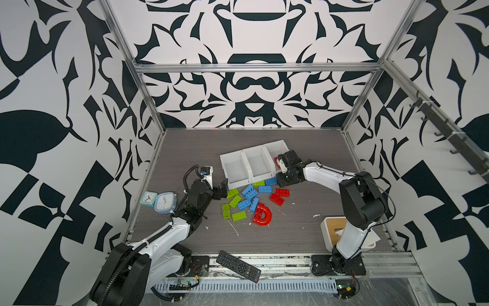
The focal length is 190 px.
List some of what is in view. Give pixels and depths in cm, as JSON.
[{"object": "blue lego brick large", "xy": [250, 192], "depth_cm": 93.1}, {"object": "blue lego brick slim", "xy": [255, 200], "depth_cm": 90.6}, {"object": "blue lego brick", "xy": [242, 205], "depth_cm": 90.4}, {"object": "red arch lego piece", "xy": [262, 216], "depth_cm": 88.5}, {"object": "black remote control", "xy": [229, 261], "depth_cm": 75.4}, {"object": "green lego brick", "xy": [242, 215], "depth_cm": 88.1}]
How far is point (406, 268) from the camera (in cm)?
76.1
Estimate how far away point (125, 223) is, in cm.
90.6
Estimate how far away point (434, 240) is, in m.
0.691
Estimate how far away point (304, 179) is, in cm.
71.0
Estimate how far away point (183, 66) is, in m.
0.957
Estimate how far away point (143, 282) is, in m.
0.432
